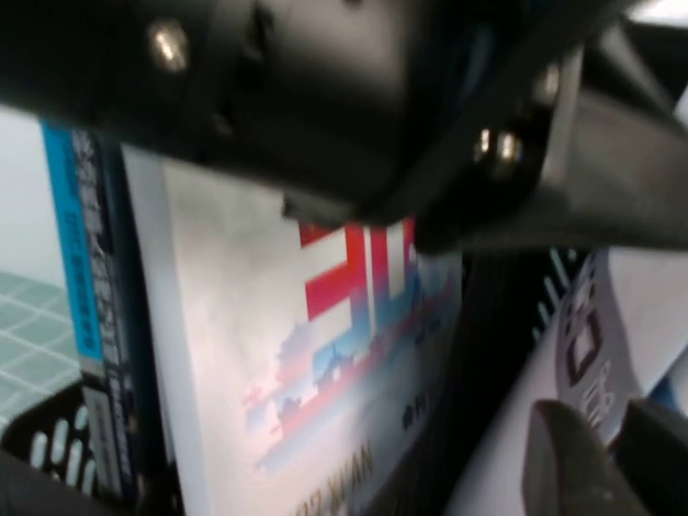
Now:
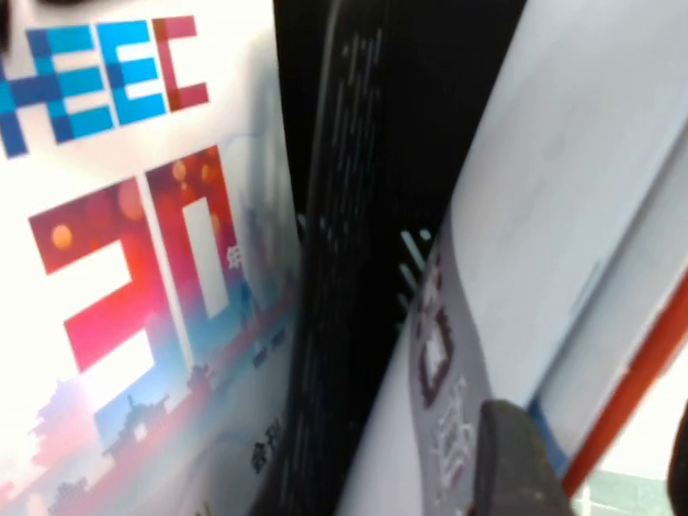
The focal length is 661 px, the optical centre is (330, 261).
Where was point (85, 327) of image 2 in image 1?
[316, 289]
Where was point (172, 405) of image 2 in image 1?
[358, 360]
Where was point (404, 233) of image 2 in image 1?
[552, 250]
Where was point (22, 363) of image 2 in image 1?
[279, 307]
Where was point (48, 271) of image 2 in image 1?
[302, 245]
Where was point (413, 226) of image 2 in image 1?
[563, 246]
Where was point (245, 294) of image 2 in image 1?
[416, 285]
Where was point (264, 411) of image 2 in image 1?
[417, 382]
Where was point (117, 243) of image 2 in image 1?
[343, 230]
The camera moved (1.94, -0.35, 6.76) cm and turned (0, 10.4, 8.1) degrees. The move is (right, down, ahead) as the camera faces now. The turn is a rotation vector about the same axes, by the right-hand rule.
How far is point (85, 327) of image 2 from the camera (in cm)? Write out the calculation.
Match in image 1: (316, 289)
Lens distortion: small
With the camera's turn undone = (316, 289) rotated by (0, -10.4, -8.1) degrees = (199, 300)
Parallax in x = 199 - 85 = 114 px
Pixels from centre = 199 - 330 = -131 px
Depth = (focal length × move right - pixels from centre × move ahead) / parallax = (661 × 1.94 - (-131) × 6.76) / 114 = (1282.34 - (-885.56)) / 114 = 2167.9 / 114 = 19.0 cm
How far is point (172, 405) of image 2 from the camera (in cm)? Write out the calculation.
Match in image 1: (358, 360)
Lens distortion: small
With the camera's turn undone = (358, 360) rotated by (0, -10.4, -8.1) degrees = (252, 364)
Parallax in x = 252 - 172 = 80 px
Pixels from centre = 252 - 330 = -78 px
Depth = (focal length × move right - pixels from centre × move ahead) / parallax = (661 × 1.94 - (-78) × 6.76) / 80 = (1282.34 - (-527.28)) / 80 = 1809.62 / 80 = 22.6 cm
